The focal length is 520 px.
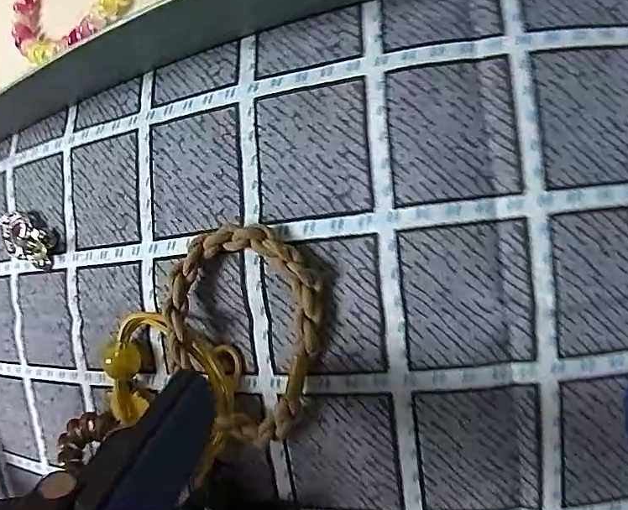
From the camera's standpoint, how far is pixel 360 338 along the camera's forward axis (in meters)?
0.136

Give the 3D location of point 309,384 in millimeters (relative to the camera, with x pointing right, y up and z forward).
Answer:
(-2, -36, 142)

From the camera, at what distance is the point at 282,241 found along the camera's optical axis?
5.46 inches

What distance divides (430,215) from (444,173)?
0.012 meters

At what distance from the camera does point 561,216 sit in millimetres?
116

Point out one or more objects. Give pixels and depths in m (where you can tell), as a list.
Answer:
- charm (28, 238): 0.182 m
- braided band (255, 322)

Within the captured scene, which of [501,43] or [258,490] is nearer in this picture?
[501,43]

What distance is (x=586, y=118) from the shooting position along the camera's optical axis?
0.114m

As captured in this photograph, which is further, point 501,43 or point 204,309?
point 204,309

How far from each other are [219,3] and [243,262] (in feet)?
0.235

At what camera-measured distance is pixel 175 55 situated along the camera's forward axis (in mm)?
153

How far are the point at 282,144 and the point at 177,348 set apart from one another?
0.066m

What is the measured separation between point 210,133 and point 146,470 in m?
0.100

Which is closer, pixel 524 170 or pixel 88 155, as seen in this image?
pixel 524 170

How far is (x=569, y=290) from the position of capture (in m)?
0.116

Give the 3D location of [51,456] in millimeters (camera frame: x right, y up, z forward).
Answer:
(-114, -84, 187)

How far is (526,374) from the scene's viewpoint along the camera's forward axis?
0.394 ft

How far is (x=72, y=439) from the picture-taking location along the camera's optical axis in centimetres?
16.4
